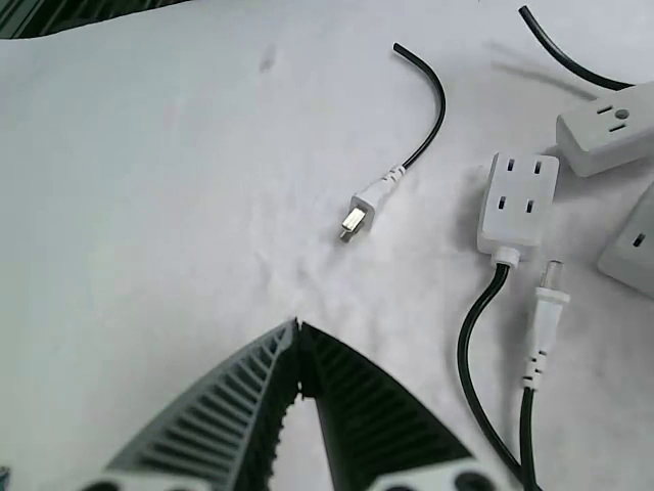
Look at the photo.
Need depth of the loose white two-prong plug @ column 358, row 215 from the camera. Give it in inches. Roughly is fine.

8 in

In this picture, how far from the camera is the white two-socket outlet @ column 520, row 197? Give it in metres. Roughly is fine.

0.19 m

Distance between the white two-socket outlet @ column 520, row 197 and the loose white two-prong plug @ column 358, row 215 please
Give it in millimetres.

65 mm

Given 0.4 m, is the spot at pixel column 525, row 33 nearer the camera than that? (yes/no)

yes

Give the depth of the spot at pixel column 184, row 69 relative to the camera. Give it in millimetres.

304 mm

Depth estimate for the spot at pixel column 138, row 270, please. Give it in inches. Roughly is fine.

9 in

